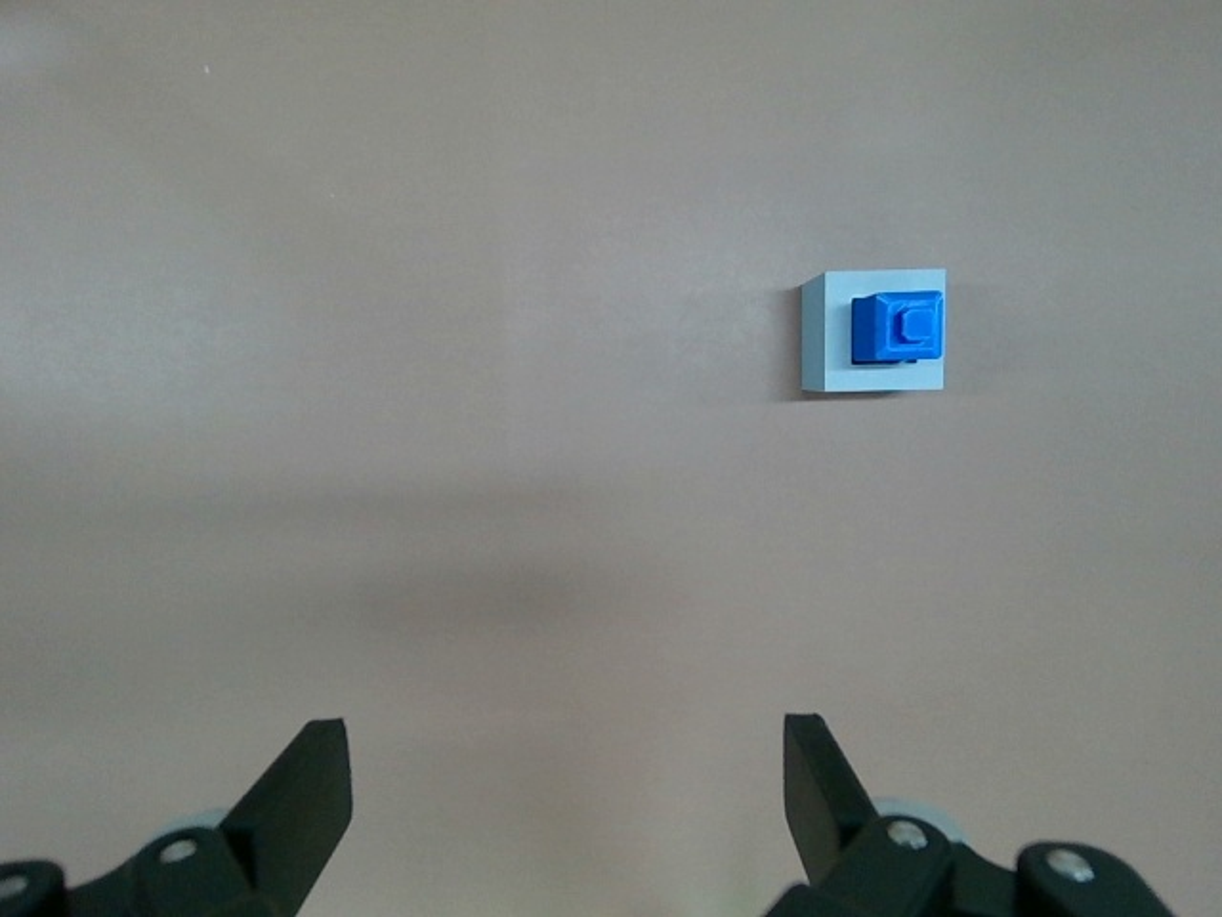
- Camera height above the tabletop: 643 mm.
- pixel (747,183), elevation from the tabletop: 0 mm.
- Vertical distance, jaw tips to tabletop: 494 mm.
